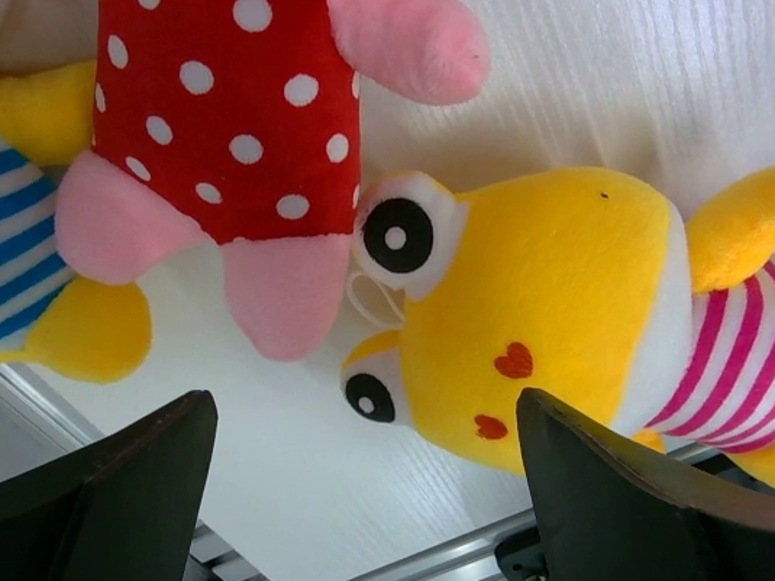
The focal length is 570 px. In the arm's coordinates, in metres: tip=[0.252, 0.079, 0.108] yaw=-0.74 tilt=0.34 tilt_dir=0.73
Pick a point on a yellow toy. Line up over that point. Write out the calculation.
Yellow toy: at (561, 281)
Spot straight below the gripper: (360, 295)
Offset right in the picture ~ 0.058 m
Offset up in the picture ~ 0.021 m
Picture right, in the arm's axes = (cos(yaw), sin(yaw)) = (cos(-0.74), sin(-0.74)) = (0.738, -0.674)
Picture up, in the arm's axes = (-sin(yaw), cos(yaw)) = (0.674, 0.738)
Move = offset right * picture right + offset up * picture up = 0.058 * (0.738, -0.674) + 0.021 * (0.674, 0.738) = (0.057, -0.024) m
Goal = tip + move = (0.252, 0.079) + (0.057, -0.024) = (0.309, 0.055) m
Length of the move = sqrt(0.057**2 + (-0.024)**2) = 0.062 m
Already lined up (within 0.02 m)? 0.062 >= 0.02, so no
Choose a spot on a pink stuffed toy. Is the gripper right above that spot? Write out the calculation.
Pink stuffed toy: at (226, 142)
Spot straight below the gripper: (360, 295)
Offset right in the picture ~ -0.033 m
Offset up in the picture ~ 0.062 m
Picture right, in the arm's axes = (cos(yaw), sin(yaw)) = (cos(-0.74), sin(-0.74)) = (0.738, -0.674)
Picture up, in the arm's axes = (-sin(yaw), cos(yaw)) = (0.674, 0.738)
Move = offset right * picture right + offset up * picture up = -0.033 * (0.738, -0.674) + 0.062 * (0.674, 0.738) = (0.017, 0.068) m
Goal = tip + move = (0.252, 0.079) + (0.017, 0.068) = (0.269, 0.147) m
Length of the move = sqrt(0.017**2 + 0.068**2) = 0.070 m
Lined up (within 0.02 m)? 0.070 >= 0.02, so no
